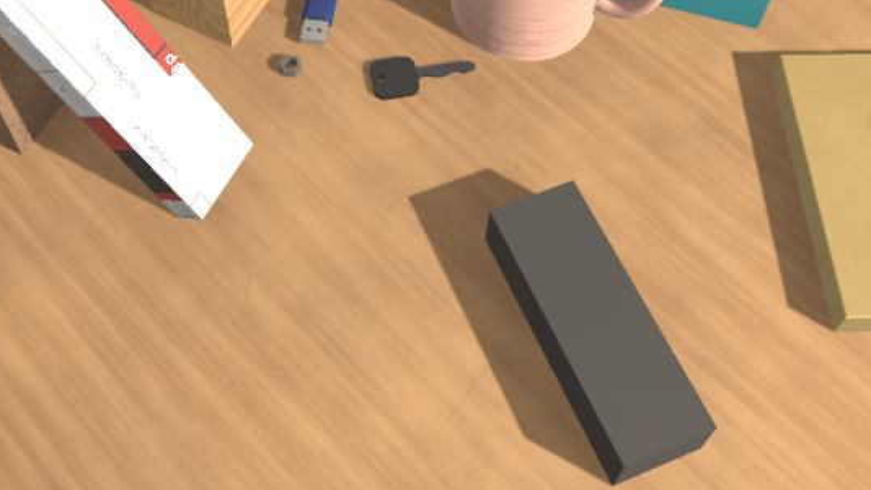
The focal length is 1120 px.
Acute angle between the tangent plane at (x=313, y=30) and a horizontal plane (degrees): 2
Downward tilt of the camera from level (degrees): 63
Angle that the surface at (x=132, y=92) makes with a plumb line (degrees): 35
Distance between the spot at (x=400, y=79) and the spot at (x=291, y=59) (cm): 5.4
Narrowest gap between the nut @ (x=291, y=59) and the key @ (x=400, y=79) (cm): 3.3
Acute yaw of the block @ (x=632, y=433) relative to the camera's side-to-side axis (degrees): 66
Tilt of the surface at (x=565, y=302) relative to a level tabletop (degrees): 0
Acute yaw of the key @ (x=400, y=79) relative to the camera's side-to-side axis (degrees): 11
